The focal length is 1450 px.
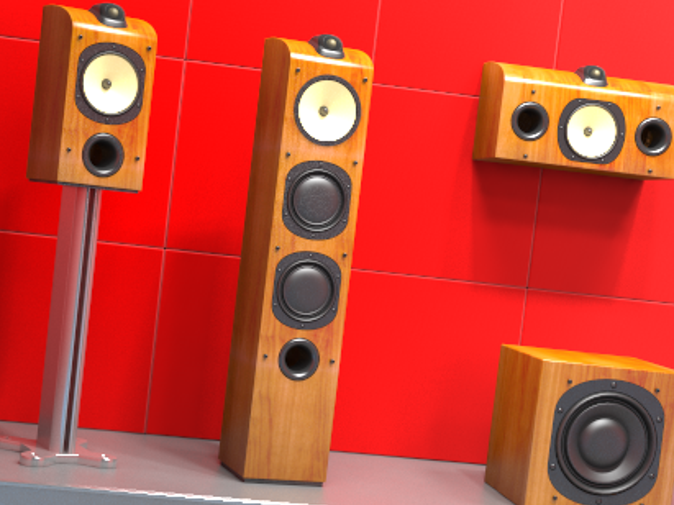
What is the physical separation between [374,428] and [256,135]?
0.94 meters

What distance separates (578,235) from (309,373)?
1038 millimetres

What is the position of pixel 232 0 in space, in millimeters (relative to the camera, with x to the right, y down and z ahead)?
(-277, -661, 3852)

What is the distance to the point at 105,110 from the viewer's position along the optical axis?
129 inches

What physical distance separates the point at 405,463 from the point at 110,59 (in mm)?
1369

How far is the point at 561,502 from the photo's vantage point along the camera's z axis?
3.42 metres

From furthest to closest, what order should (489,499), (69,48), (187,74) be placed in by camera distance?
(187,74) → (489,499) → (69,48)

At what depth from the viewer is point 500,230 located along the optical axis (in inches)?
158

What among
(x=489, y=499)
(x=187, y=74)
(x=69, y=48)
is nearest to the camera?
(x=69, y=48)

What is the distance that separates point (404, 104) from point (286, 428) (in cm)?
104

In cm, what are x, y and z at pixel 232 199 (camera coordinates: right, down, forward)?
(-28, -14, 387)

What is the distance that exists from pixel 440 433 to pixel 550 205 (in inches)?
27.3

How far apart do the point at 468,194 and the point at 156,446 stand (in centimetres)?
109

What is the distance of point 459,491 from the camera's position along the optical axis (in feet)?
11.7

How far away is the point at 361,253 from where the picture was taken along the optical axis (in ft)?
12.9

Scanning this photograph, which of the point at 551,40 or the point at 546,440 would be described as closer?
the point at 546,440

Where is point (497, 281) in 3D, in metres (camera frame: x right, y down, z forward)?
(0.44, 0.08, 4.01)

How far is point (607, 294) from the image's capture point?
4059 mm

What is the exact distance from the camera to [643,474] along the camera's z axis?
344 cm

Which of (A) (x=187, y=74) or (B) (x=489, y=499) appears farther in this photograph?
(A) (x=187, y=74)

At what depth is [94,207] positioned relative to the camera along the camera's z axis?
331 cm

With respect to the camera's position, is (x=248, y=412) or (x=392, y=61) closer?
(x=248, y=412)

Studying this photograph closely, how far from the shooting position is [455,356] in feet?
13.1
